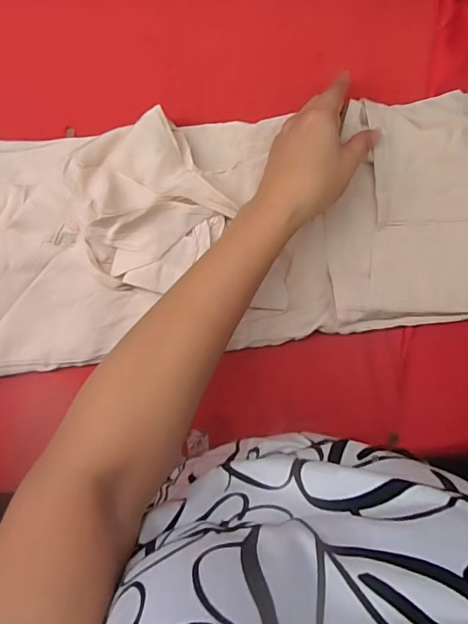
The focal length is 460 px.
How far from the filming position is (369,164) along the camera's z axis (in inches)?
15.00

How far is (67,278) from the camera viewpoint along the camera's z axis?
1.324ft

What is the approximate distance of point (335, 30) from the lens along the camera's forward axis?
0.40m

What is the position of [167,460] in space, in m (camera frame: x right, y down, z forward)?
(-0.041, 0.087, 0.307)

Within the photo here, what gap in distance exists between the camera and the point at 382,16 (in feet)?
1.28

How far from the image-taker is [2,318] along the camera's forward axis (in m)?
0.41

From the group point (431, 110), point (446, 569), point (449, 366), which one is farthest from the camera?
point (449, 366)

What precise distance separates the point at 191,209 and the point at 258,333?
0.402ft

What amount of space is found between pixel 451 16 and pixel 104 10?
33.6cm

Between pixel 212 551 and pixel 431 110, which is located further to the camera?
pixel 431 110

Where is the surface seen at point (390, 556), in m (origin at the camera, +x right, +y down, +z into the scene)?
(0.073, 0.109, 0.237)

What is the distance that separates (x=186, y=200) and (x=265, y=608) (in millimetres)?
271

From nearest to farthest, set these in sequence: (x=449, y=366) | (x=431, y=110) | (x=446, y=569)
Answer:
(x=446, y=569), (x=431, y=110), (x=449, y=366)

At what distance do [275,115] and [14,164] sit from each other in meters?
0.24

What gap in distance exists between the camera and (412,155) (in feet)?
1.24

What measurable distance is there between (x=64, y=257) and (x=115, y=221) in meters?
0.07

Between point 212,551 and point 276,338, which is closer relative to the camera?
point 212,551

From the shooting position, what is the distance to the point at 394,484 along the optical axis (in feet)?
0.92

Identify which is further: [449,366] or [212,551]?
[449,366]

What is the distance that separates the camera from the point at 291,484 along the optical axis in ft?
1.01

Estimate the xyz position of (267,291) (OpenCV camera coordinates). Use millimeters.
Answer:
(29, -22, 405)

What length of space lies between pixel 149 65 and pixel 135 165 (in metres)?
0.11

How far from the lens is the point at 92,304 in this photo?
40.5 centimetres
